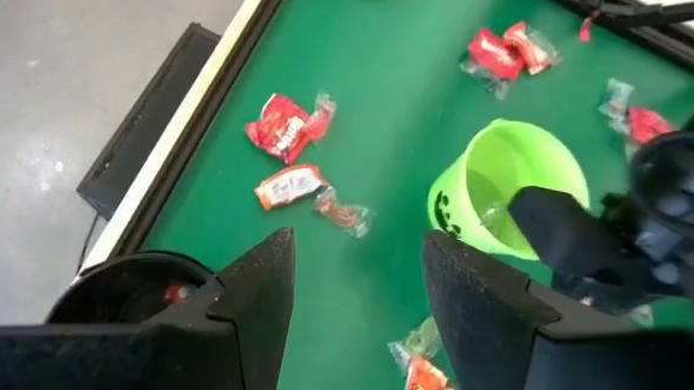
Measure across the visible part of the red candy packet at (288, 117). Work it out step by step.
True size ≈ 7.5 cm
Edges: (268, 101), (314, 139)
Size in the image = √((314 − 268)² + (139 − 101)²) = 60 px
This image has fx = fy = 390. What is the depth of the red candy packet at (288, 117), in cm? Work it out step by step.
Depth = focal length × true size ÷ size in the image = 390 × 7.5 ÷ 60 = 48.8 cm
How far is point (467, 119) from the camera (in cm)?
54.3
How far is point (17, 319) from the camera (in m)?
1.061
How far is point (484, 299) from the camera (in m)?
0.073
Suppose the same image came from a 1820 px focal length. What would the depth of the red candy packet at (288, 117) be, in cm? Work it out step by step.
Depth = focal length × true size ÷ size in the image = 1820 × 7.5 ÷ 60 = 227.5 cm
